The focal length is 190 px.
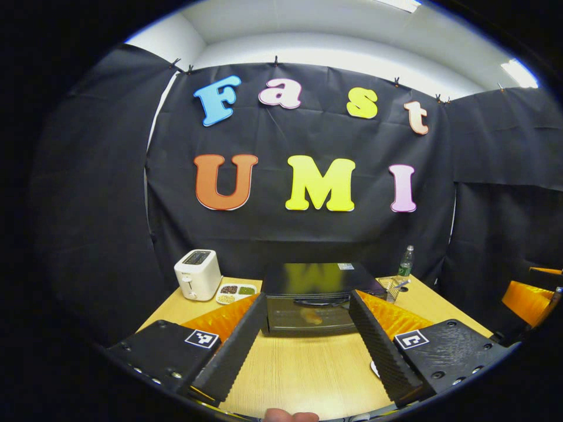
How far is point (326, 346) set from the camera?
1.169 ft

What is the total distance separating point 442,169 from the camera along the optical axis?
0.747 metres

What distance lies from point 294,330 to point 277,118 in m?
0.942

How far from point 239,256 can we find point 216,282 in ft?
0.688

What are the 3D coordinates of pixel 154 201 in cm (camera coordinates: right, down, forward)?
(-62.3, -5.4, 75.6)

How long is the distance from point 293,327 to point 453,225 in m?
1.070

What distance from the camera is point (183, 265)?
0.532 metres

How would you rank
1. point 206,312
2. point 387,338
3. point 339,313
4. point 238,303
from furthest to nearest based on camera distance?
point 206,312, point 339,313, point 238,303, point 387,338

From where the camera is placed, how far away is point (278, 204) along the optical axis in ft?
2.749

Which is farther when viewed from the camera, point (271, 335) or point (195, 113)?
point (195, 113)

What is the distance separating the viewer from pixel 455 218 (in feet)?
2.397

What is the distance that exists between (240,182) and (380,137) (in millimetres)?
740

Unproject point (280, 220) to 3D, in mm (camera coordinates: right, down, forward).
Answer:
(-5, 46, 842)

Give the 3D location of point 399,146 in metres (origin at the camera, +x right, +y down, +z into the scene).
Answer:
(0.614, -0.407, 0.802)

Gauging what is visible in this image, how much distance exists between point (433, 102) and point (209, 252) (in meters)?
1.597

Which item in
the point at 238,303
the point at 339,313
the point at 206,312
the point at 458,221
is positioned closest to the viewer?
the point at 238,303

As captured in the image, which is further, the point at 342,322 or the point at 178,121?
the point at 178,121

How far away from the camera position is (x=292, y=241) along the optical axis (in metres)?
0.847

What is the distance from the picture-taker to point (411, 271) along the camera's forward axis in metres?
0.823

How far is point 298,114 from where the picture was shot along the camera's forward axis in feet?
2.599

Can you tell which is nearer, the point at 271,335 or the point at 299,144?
the point at 271,335

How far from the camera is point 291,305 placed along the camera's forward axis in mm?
374

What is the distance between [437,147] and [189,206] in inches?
54.08
